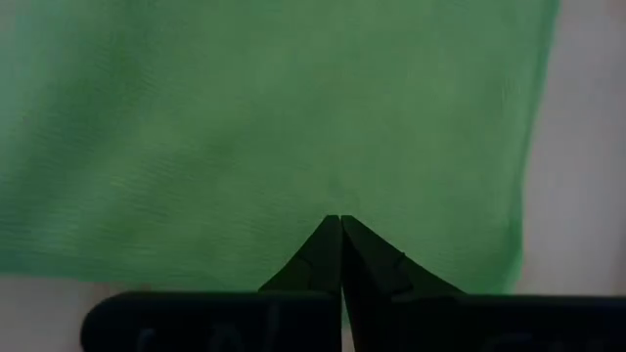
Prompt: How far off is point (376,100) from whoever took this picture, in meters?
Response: 0.121 meters.

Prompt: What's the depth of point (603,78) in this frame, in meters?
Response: 0.160 meters.

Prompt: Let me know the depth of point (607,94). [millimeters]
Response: 160 millimeters.

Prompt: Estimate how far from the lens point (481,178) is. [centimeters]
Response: 13.3 centimeters.

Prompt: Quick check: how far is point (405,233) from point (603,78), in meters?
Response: 0.139 meters.

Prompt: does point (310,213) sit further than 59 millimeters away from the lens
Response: Yes.

